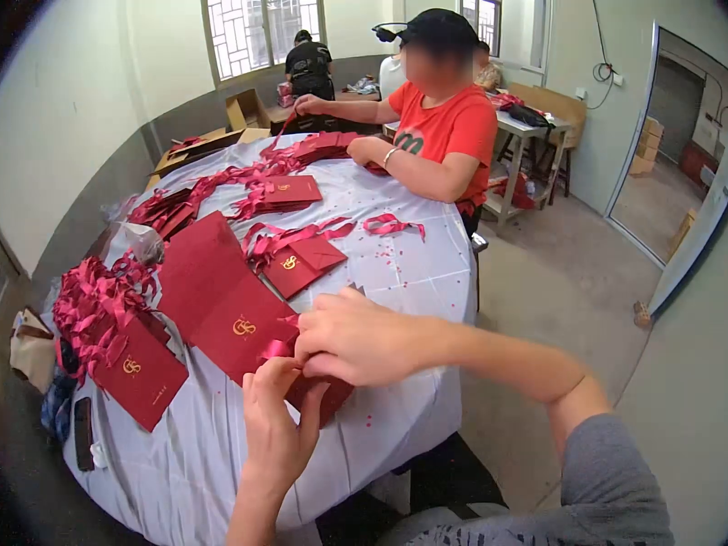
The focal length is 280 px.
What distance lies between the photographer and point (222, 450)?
0.951ft

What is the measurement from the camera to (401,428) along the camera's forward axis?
0.310 meters

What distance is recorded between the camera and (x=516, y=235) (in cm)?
170.3

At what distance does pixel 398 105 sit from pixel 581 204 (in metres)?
2.517

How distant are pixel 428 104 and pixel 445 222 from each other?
41.5 cm

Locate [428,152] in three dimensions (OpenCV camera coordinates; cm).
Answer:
(18.0, -35.0, 74.1)

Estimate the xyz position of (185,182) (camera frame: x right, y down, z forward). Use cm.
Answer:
(-72.9, -36.6, 93.0)

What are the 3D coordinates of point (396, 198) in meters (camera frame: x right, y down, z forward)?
(0.076, -0.179, 0.656)

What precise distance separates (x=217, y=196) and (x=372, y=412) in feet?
2.594

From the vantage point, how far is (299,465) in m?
0.201

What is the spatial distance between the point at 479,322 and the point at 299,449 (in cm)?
114.8

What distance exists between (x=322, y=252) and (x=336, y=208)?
6.35 inches

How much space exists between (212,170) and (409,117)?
2.583 ft

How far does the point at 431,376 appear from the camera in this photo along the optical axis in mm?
352

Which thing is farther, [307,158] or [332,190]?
[307,158]

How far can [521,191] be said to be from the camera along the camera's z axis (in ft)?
6.450

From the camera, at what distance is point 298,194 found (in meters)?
0.673

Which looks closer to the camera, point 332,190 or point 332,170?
point 332,190

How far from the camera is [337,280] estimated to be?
19.49 inches

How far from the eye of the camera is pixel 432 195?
0.610 meters
